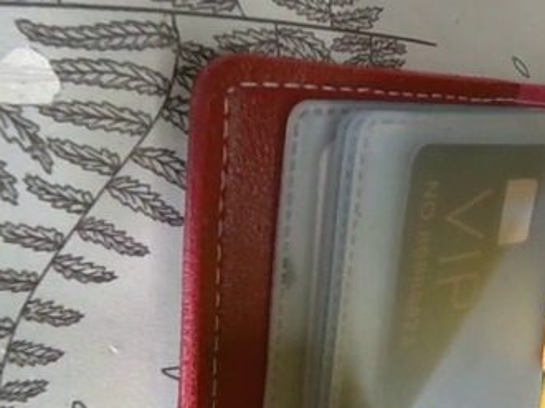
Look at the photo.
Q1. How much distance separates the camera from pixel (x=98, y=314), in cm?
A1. approx. 7.9 cm

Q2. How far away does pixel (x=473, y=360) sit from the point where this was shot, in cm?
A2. approx. 10.8 cm

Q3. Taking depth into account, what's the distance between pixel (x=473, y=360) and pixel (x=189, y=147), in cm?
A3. approx. 6.4 cm

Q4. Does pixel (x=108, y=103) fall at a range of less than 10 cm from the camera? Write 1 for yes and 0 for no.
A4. 1

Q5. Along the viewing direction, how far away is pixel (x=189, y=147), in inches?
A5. approx. 3.1 in

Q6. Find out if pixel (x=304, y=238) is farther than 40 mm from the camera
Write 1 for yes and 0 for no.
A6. 1

